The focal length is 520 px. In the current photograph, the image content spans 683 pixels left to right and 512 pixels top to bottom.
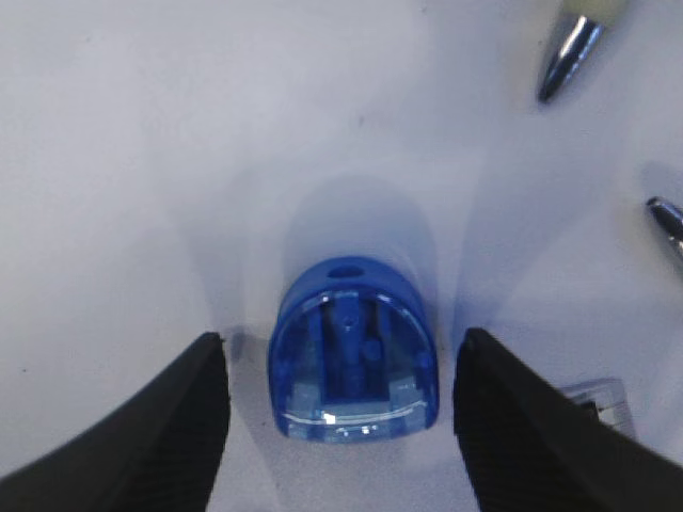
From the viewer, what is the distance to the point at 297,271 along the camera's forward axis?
12.2 cm

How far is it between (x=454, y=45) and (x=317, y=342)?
0.224 ft

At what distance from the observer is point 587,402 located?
130 millimetres

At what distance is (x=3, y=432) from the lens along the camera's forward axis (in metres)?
0.136

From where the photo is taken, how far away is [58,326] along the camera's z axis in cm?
12.8

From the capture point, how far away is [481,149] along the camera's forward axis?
115 mm

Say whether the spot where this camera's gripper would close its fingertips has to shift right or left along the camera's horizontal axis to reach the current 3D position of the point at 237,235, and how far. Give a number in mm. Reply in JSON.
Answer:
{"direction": "left", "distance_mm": 23}

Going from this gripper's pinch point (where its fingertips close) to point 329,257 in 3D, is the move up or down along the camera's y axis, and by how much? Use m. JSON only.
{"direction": "up", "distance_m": 0.020}

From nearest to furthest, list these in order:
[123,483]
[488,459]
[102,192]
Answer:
[123,483] → [488,459] → [102,192]

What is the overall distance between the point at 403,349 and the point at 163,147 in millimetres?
68

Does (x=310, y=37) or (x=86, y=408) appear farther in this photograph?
(x=86, y=408)

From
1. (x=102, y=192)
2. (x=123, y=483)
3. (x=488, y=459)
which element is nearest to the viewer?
(x=123, y=483)

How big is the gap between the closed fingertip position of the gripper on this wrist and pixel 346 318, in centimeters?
1.7

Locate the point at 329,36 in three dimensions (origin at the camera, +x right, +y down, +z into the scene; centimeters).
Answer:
(-0.3, -4.1, 10.9)

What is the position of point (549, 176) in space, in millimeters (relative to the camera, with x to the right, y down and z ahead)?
(45, -13, 116)

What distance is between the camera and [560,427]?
3.11 inches

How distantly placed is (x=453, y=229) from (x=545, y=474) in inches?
2.25

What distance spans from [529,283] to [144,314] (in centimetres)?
9.1

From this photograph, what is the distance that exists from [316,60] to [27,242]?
0.079 metres

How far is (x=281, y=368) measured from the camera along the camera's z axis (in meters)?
0.111

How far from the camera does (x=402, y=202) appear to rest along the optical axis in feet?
0.386

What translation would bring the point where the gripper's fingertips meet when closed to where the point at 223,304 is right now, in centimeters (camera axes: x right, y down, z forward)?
(-2.7, -0.9, 0.4)

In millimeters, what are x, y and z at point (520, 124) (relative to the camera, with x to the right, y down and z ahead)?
(38, -24, 113)

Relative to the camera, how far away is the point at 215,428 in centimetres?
10.6

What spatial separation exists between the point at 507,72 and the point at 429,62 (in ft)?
0.054

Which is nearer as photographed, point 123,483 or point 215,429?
point 123,483

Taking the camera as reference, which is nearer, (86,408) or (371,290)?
(371,290)
